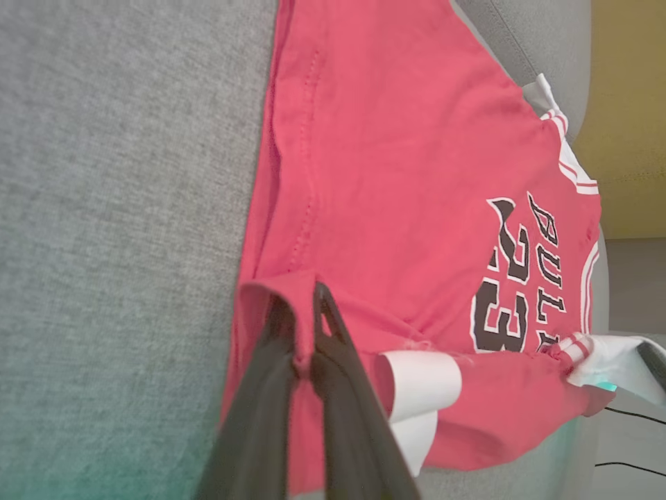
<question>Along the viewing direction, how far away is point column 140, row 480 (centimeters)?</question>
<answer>Depth: 7.5 centimeters.</answer>
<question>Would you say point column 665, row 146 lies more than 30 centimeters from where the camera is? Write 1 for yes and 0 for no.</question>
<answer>1</answer>
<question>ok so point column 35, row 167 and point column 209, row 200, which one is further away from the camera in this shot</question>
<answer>Point column 209, row 200 sits farther back.</answer>
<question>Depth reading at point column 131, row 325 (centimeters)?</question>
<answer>I'd say 7.7 centimeters.</answer>
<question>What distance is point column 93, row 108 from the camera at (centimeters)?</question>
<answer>Point column 93, row 108 sits about 7.4 centimeters away.</answer>
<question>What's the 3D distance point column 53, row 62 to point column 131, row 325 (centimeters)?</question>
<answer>About 6.2 centimeters apart.</answer>
